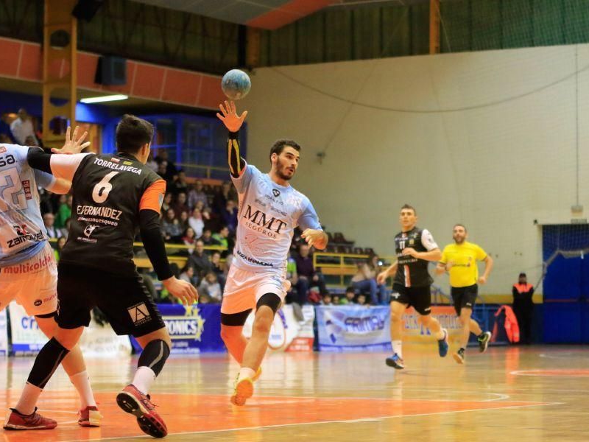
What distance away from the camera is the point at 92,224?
6528 mm

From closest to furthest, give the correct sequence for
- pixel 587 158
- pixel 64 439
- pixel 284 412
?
pixel 64 439
pixel 284 412
pixel 587 158

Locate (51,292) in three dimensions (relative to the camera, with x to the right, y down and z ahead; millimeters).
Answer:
(-1745, 515, 7197)

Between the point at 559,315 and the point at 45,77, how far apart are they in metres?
17.2

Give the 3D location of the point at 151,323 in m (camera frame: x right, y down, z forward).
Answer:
(-0.94, 0.67, 6.59)

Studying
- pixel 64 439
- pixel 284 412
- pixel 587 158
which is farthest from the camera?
pixel 587 158

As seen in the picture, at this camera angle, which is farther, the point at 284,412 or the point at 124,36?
the point at 124,36

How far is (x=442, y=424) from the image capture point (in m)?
7.21

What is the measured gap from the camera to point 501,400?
9496 millimetres

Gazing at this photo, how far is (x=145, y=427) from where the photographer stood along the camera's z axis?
6128 mm

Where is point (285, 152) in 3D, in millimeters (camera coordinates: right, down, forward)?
(-85, -632, 9226)

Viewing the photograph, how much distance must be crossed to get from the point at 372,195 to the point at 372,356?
42.6 feet

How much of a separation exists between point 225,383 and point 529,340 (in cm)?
2020

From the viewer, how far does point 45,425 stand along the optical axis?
6865mm

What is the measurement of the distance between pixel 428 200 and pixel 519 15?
6609 mm

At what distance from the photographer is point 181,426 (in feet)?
23.4

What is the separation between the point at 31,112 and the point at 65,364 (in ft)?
86.8

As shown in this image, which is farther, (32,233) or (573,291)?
(573,291)

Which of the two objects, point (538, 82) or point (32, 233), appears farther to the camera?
point (538, 82)

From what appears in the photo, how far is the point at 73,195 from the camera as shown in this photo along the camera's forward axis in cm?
681

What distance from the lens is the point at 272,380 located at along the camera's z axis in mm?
12913

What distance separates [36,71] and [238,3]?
6645mm

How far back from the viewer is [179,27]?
3420 centimetres
